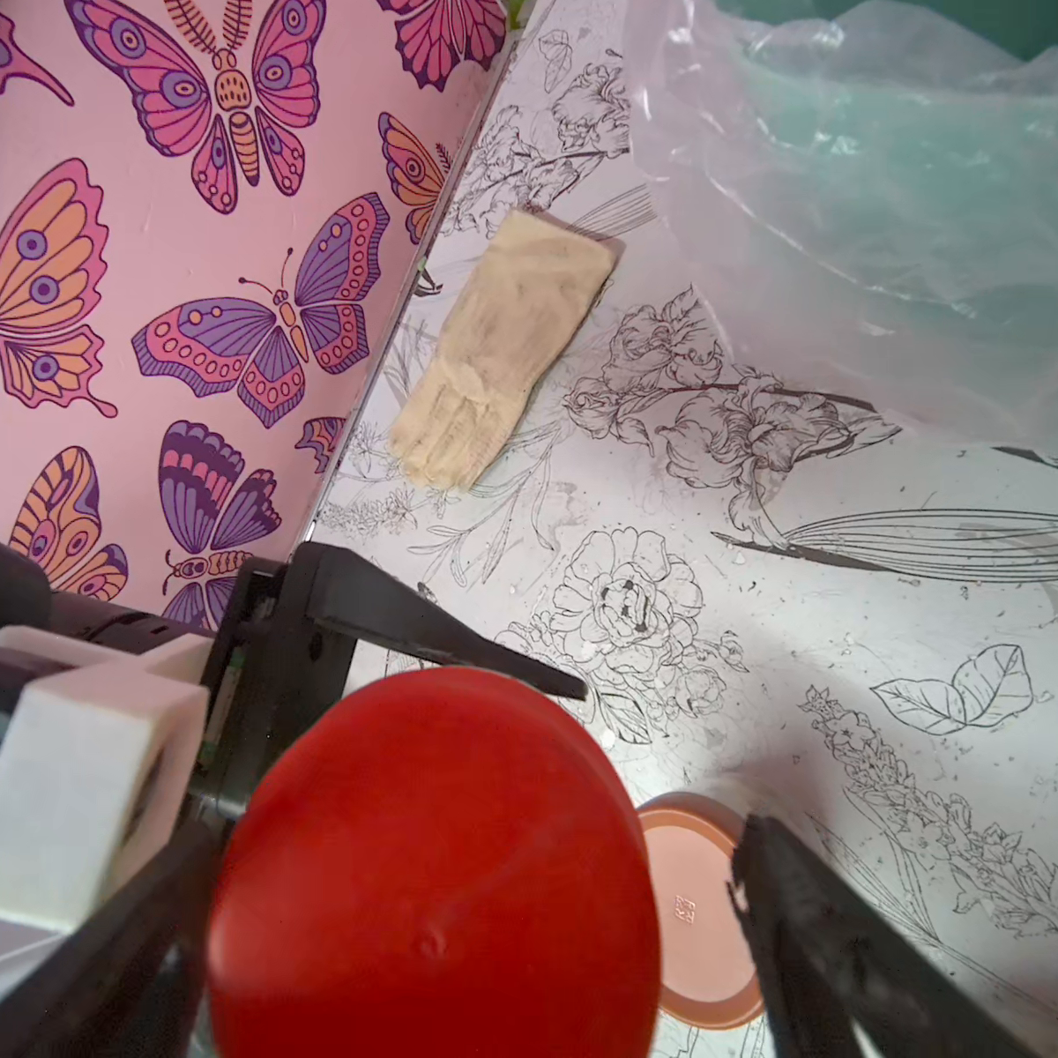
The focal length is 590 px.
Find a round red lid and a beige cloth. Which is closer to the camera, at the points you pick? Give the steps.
Round red lid: pixel (435, 909), depth ≈ 8.0 cm
Beige cloth: pixel (535, 280), depth ≈ 51.2 cm
Comparison: 8.0 < 51.2
Closer to the camera: round red lid
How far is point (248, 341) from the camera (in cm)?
61.6
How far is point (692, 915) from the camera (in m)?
0.26
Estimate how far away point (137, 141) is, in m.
0.49
